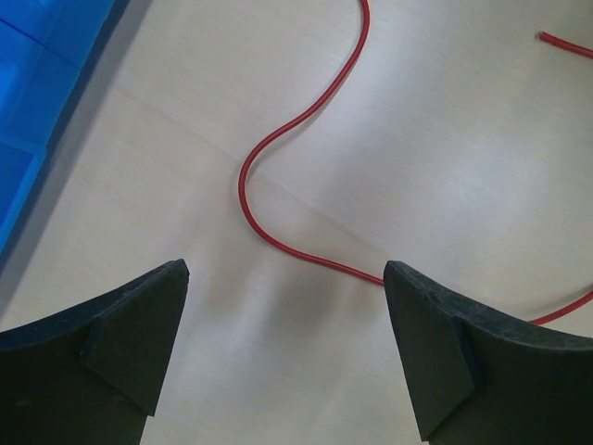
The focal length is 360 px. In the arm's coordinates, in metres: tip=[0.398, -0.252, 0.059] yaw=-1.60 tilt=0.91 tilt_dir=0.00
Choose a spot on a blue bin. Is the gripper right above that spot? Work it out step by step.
Blue bin: at (65, 27)
Going straight down, the gripper lands at: (292, 259)
Gap right in the picture: about -0.090 m
Gap up in the picture: about 0.100 m
Picture right, in the arm's axes = (cos(yaw), sin(yaw)) = (cos(-1.60), sin(-1.60)) = (-0.029, -1.000)
Picture up, in the arm's axes = (-sin(yaw), cos(yaw)) = (1.000, -0.029)
Move = gap right * picture right + gap up * picture up = -0.090 * (-0.029, -1.000) + 0.100 * (1.000, -0.029) = (0.103, 0.087) m
New position = tip + move = (0.398, -0.252) + (0.103, 0.087) = (0.501, -0.165) m
Distance to move = sqrt(0.103^2 + 0.087^2) = 0.135 m
Lined up (within 0.02 m)? 0.135 >= 0.02, so no
